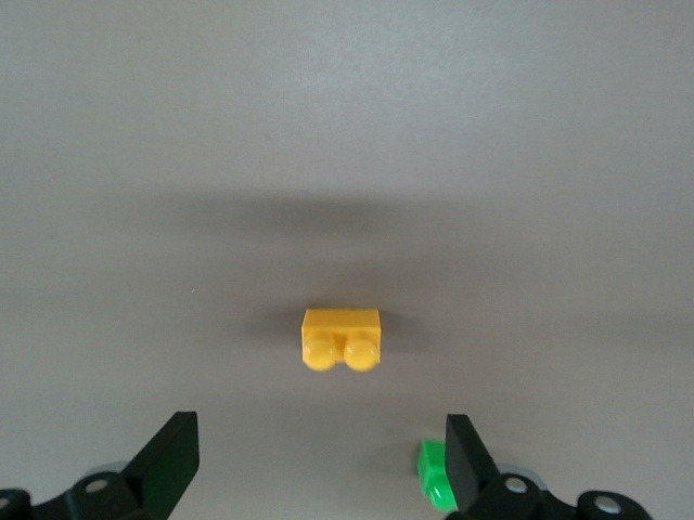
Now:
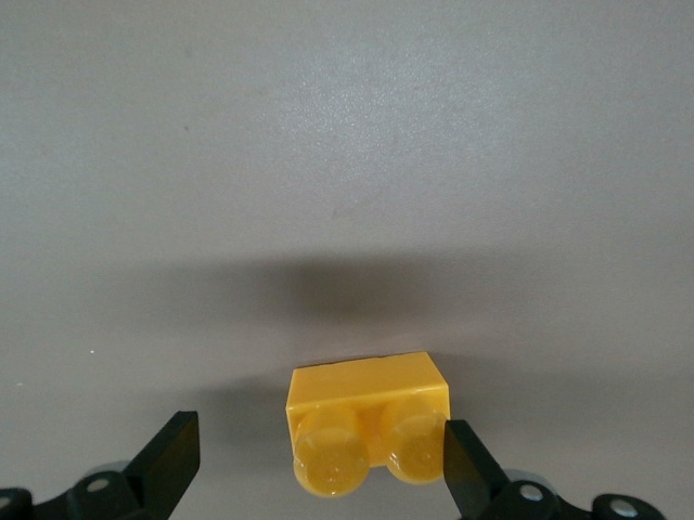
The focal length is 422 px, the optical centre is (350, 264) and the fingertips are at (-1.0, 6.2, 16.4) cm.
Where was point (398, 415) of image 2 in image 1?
[353, 339]
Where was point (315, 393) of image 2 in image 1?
[316, 323]
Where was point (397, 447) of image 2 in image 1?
[351, 352]
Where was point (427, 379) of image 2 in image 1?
[371, 324]
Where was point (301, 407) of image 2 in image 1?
[309, 328]
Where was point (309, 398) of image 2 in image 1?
[313, 325]
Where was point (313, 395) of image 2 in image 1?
[315, 324]
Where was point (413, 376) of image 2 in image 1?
[365, 321]
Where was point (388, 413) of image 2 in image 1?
[349, 337]
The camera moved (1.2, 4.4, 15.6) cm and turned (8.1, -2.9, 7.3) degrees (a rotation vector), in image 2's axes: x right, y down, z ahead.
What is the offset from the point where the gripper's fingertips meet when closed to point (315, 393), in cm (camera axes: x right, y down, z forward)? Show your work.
Same point in image 1: (316, 323)
Lens distortion: small
Without the rotation = (316, 323) rotated by (-8.1, 2.9, -7.3) degrees = (349, 388)
Shift in x = 349 - 315 = 34 px
Pixels from centre = 349 - 350 = -1 px
Depth = (focal length · move right - pixels from centre · move ahead) / shift = (422 · 1.2 - (-1) · 15.6) / 34 = (506.4 - (-15.6)) / 34 = 522 / 34 = 15.4 cm
Right of the camera = (x - centre x) · depth / focal length = (315 - 350) · 15.4 / 422 = -1.3 cm
Down from the camera = (y - centre y) · depth / focal length = (393 - 264) · 15.4 / 422 = 4.7 cm
Offset = (right, down, depth) - fingertips = (-1.3, 4.7, 15.4) - (-1.0, 6.2, 16.4) = (-0.3, -1.5, -1.0) cm
Would the fingertips close on that exact spot? maybe
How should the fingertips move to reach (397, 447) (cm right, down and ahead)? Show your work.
Same point in image 1: (351, 352)
Lens distortion: small
Without the rotation = (351, 352) rotated by (-8.1, 2.9, -7.3) degrees = (388, 414)
Shift in y = 414 - 447 = -33 px
Pixels from centre = 414 - 264 = 150 px
Depth = (focal length · move down - pixels from centre · move ahead) / shift = (422 · 4.4 - 150 · 15.6) / (-33) = (1856.8 - 2340) / (-33) = -483.2 / (-33) = 14.6 cm
Right of the camera = (x - centre x) · depth / focal length = (397 - 350) · 14.6 / 422 = 1.6 cm
Down from the camera = (y - centre y) · depth / focal length = (447 - 264) · 14.6 / 422 = 6.3 cm
Offset = (right, down, depth) - fingertips = (1.6, 6.3, 14.6) - (-1.0, 6.2, 16.4) = (2.6, 0.1, -1.8) cm
Would the fingertips close on that exact spot? maybe
